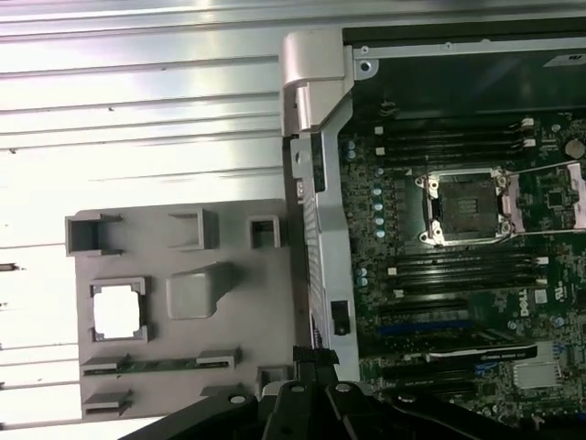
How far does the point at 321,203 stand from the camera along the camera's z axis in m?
0.22

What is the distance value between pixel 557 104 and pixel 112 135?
17.72 inches

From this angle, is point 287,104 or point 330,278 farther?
point 287,104

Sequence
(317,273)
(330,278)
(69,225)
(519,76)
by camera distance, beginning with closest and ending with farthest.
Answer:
(330,278) < (317,273) < (519,76) < (69,225)

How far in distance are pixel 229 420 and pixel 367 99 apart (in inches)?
10.76

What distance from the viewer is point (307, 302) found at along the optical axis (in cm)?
35.7

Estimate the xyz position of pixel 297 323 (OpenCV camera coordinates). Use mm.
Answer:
(4, 99, 364)

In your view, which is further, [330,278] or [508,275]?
[508,275]

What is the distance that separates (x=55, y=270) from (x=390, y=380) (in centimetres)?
35.5

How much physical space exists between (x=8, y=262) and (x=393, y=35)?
16.24 inches

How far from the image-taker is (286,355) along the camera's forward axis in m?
0.36

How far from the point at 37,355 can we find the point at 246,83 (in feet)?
1.15

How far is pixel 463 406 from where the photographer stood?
0.35m

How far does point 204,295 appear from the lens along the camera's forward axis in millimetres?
227

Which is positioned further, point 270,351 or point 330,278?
point 270,351

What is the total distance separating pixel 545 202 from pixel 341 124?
0.883 feet

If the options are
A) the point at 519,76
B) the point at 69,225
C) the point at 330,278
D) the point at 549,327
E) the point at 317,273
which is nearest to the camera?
the point at 330,278

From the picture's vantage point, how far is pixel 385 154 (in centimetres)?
36.0

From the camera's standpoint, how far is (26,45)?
1.232ft

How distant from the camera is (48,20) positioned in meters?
0.38

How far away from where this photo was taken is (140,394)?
0.36 meters

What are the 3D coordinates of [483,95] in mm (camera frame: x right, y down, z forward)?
(168, -113, 316)

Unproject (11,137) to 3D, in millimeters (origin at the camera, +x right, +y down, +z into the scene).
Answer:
(-293, -90, 372)
